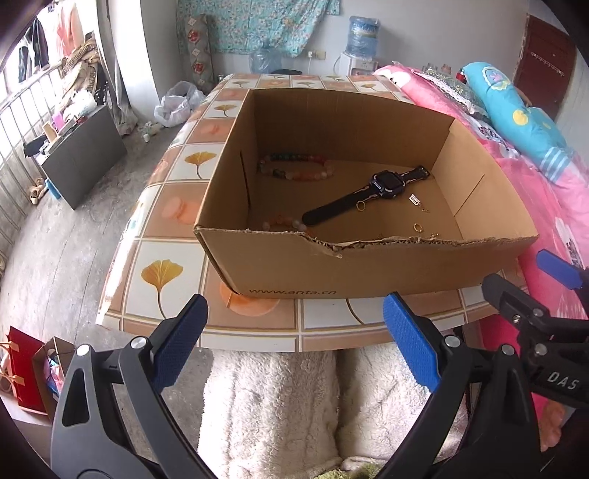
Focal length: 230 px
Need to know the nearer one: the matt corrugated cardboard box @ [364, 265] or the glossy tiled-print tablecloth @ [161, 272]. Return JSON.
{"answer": "matt corrugated cardboard box"}
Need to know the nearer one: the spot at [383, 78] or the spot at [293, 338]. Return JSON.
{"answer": "spot at [293, 338]"}
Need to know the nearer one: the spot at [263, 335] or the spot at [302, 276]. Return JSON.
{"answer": "spot at [302, 276]"}
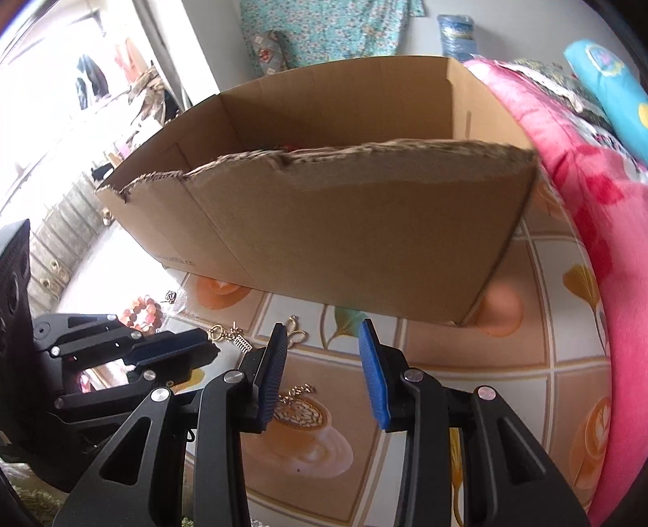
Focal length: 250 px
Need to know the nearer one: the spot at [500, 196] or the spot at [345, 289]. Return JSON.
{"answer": "spot at [500, 196]"}
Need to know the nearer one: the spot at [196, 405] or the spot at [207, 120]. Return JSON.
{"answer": "spot at [196, 405]"}
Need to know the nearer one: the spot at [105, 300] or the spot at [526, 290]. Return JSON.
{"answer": "spot at [526, 290]"}
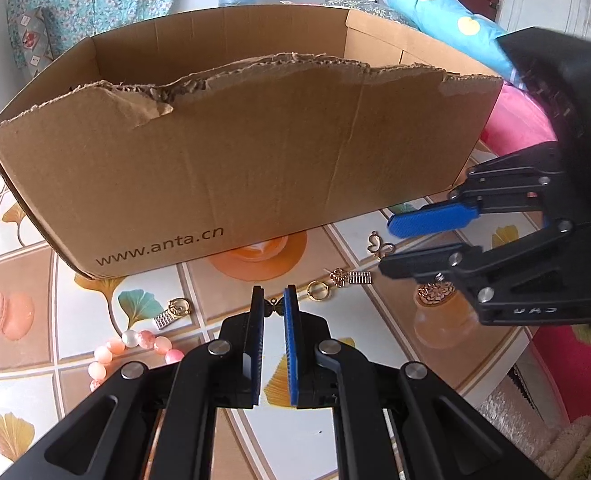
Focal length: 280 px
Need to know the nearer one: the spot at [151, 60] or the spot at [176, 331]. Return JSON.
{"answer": "spot at [176, 331]"}
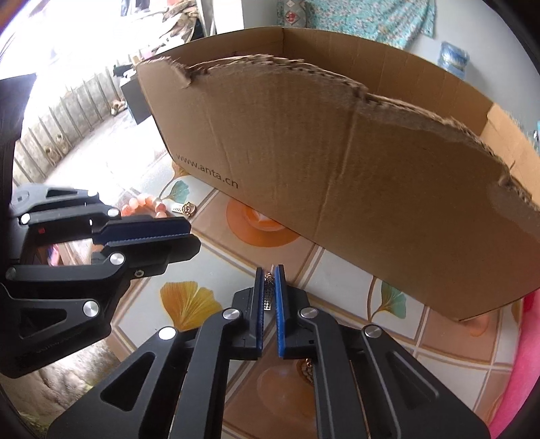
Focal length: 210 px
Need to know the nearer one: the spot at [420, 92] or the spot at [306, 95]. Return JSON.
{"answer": "spot at [306, 95]"}
